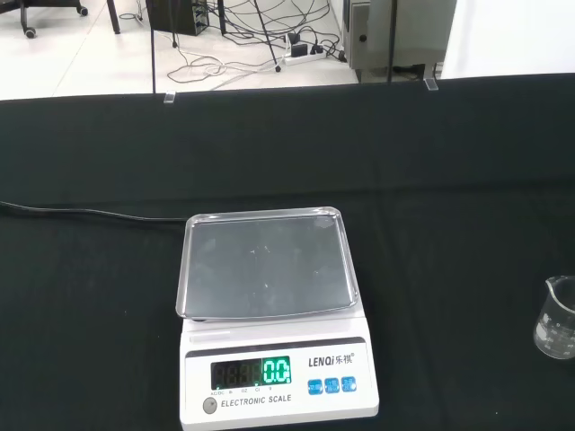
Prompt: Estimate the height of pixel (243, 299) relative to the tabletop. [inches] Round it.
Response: 3 in.

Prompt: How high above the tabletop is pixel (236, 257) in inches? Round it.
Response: 3 in.

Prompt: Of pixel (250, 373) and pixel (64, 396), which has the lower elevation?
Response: Pixel (64, 396).

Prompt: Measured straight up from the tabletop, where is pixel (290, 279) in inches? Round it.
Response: 3 in.

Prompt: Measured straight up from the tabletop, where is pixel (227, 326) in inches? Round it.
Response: 2 in.

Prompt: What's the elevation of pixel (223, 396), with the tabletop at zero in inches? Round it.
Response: 1 in.

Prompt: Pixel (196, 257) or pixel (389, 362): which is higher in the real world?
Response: Pixel (196, 257).

